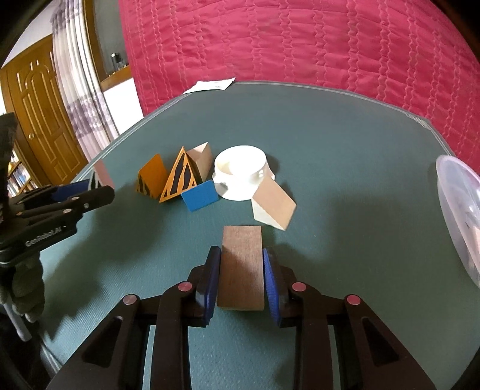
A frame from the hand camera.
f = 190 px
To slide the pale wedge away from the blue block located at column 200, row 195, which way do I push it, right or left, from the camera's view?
right
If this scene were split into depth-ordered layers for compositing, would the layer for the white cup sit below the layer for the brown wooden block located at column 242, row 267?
yes
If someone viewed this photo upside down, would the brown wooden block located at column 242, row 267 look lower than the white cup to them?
no
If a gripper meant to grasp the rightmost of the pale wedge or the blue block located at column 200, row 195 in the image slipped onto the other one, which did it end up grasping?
the blue block
